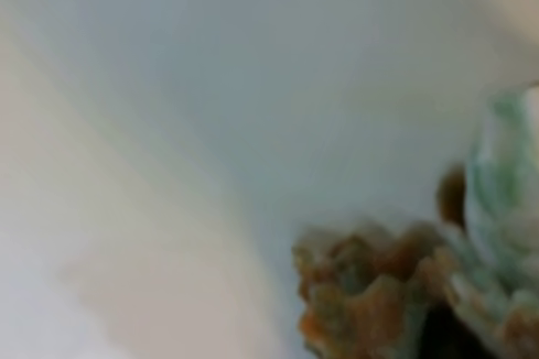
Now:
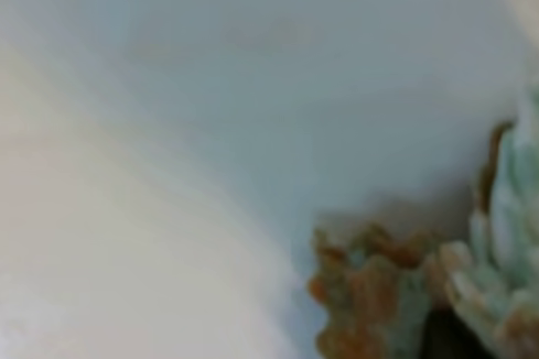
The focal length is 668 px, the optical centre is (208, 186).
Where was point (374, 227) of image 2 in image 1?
moved
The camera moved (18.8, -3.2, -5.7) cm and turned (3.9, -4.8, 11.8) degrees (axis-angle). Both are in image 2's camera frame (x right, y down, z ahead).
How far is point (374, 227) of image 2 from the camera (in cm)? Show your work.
In image 1: it moved, so can't triangulate
Estimated depth ≈ 11.6 cm
